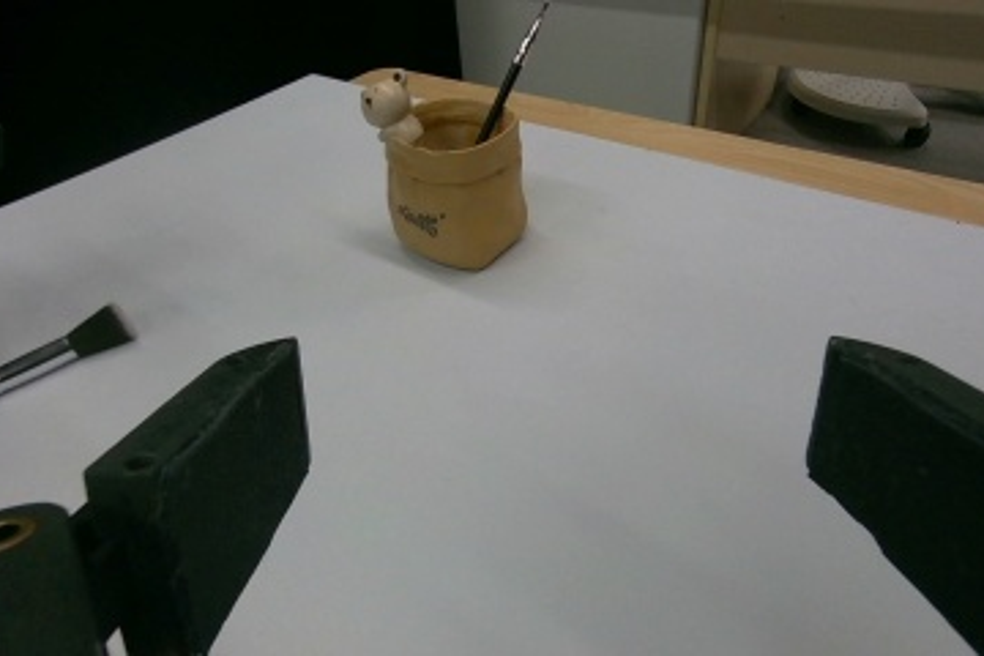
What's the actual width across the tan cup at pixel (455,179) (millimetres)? Around 75 mm.
